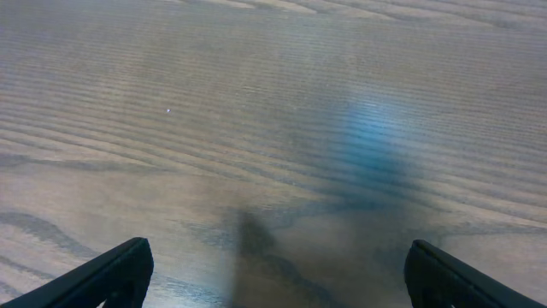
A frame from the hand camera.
How far is point (72, 248) to point (272, 231) (millimetres)? Roughly is fine. Reply in plain English.

Around 134 millimetres, point to point.

Depth-wise, point (206, 256) or point (93, 23): which comes first? Reply in plain English.

Looks like point (206, 256).

How far do you reckon point (122, 225) is from point (116, 32) (millimetres)? Roughly is fine. Reply in plain English.

The distance is about 201 millimetres.

How far is point (501, 137) from where the picture was taken (millimetres)? Roughly is fine. Reply in plain English.

The depth is 197 millimetres.

I'm trying to figure out how much farther back point (116, 32) is than point (72, 248). Any idea (millimetres)? Roughly is fine. Reply in plain English.

93 millimetres, approximately.

How distant is point (93, 23) from point (206, 256) (millimetres)? Roughly is fine. Reply in plain English.

Looks like 270 millimetres.

depth from camera for point (272, 231)
Answer in millimetres. Roughly is fine. Reply in plain English.

Around 179 millimetres.

